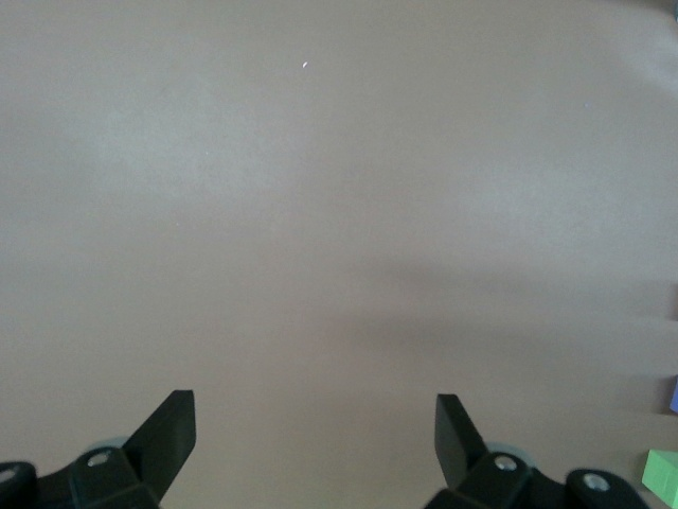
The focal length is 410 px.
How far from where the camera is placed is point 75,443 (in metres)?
0.611

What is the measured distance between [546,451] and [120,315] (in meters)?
0.697

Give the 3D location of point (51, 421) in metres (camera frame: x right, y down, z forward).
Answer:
(-0.432, 0.241, 0.604)

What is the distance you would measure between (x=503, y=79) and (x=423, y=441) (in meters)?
0.559

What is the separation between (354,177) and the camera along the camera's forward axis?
586mm

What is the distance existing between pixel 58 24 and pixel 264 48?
268 mm

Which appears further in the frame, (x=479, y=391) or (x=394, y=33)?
(x=479, y=391)

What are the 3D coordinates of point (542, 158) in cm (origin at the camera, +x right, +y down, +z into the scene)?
(29.5, -14.8, 59.9)

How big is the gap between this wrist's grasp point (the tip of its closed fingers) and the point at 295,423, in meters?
0.507

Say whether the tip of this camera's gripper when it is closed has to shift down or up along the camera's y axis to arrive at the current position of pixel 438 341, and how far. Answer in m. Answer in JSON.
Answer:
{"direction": "down", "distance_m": 0.064}

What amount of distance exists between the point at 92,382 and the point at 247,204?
0.350m

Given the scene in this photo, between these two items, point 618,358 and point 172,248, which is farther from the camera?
point 618,358

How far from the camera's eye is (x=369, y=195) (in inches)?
23.25

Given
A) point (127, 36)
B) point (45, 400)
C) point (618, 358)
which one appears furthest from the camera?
point (618, 358)

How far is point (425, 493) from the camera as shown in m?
0.660

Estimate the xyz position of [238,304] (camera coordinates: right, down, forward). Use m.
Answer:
(-0.151, 0.067, 0.599)

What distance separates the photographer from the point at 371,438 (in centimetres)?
64.1

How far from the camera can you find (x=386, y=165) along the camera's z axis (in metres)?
0.587

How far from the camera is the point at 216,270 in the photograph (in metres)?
0.591

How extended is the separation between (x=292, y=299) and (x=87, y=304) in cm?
29.4

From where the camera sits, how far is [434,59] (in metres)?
0.572

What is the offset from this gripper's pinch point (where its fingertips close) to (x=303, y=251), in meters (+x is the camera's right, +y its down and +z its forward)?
(-0.046, -0.073, 0.431)

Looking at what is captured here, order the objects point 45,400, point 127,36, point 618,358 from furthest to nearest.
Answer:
point 618,358
point 45,400
point 127,36

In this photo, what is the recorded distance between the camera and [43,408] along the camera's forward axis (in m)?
0.601

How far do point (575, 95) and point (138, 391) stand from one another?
0.775m

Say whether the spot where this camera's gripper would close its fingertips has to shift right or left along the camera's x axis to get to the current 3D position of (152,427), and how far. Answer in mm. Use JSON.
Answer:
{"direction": "left", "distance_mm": 47}
